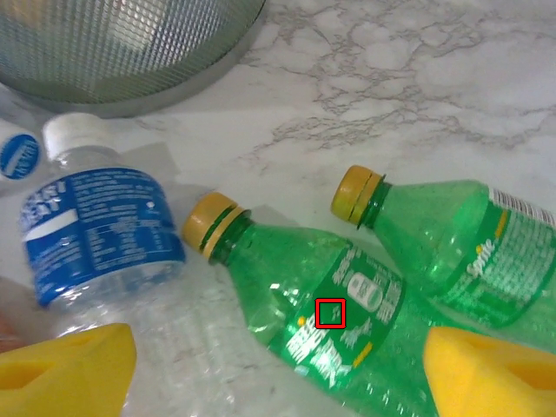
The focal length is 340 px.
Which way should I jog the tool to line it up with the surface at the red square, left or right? Going by the photo, right.
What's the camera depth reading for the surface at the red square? Depth: 127mm.
